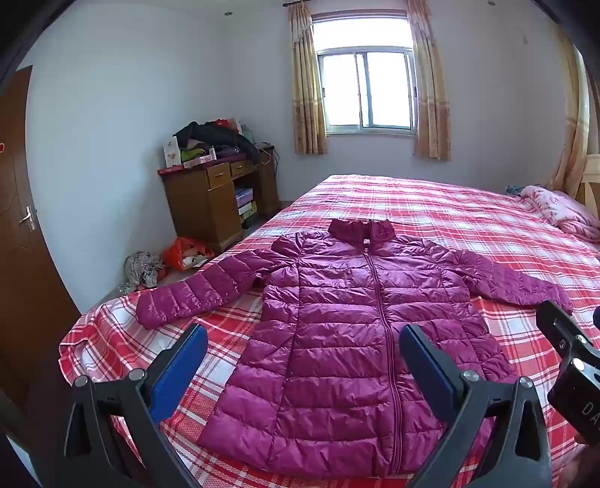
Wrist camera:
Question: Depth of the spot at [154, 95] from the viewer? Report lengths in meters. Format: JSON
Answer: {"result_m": 1.26}

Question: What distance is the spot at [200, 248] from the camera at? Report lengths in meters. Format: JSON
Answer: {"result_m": 1.71}

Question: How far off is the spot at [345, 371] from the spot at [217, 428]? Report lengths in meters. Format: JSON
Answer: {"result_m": 0.18}

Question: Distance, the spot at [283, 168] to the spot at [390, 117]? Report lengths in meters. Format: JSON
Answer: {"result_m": 1.28}

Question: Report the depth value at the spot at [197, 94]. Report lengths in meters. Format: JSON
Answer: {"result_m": 1.67}

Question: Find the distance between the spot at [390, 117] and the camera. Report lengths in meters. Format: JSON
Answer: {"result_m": 1.83}

